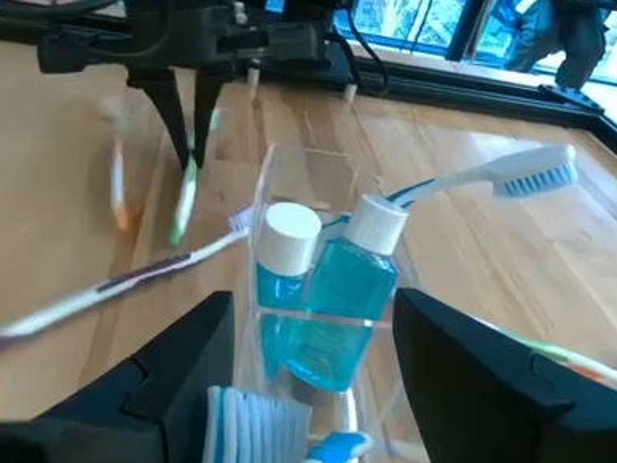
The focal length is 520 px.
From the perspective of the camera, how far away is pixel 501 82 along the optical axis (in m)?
0.685

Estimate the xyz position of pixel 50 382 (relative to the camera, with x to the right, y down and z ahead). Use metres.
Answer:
(-0.118, 0.069, 0.228)

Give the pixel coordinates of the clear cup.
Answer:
(314, 273)

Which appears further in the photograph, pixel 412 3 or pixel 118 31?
pixel 412 3

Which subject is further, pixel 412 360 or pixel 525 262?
pixel 525 262

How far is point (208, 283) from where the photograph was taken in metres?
0.303

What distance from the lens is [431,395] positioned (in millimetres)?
88

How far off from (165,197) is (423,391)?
0.299m

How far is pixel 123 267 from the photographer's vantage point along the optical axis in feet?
0.973

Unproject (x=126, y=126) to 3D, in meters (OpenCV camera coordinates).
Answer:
(-0.153, -0.088, 0.420)

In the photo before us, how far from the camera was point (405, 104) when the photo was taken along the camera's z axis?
593mm

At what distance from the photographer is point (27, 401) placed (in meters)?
0.218

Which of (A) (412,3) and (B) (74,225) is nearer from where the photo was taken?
(B) (74,225)

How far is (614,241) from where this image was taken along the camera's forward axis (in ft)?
1.475

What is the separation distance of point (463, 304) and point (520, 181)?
0.481 feet

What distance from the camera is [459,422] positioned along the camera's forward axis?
7.9cm

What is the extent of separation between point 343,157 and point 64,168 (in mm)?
235

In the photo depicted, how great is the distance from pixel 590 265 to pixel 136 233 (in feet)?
1.116
